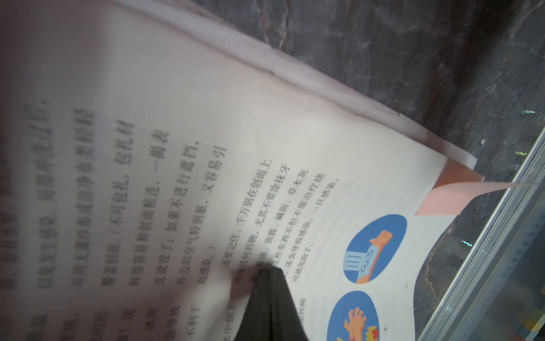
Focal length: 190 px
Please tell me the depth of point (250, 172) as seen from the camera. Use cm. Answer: around 7.3 centimeters
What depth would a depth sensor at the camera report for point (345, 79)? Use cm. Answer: around 8.0 centimeters
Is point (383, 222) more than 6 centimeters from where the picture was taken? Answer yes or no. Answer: yes
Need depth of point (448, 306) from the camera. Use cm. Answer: around 20.7 centimeters
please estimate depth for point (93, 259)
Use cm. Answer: around 6.2 centimeters
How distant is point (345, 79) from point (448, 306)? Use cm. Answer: around 27.0 centimeters
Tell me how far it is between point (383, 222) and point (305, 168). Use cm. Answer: around 6.7 centimeters
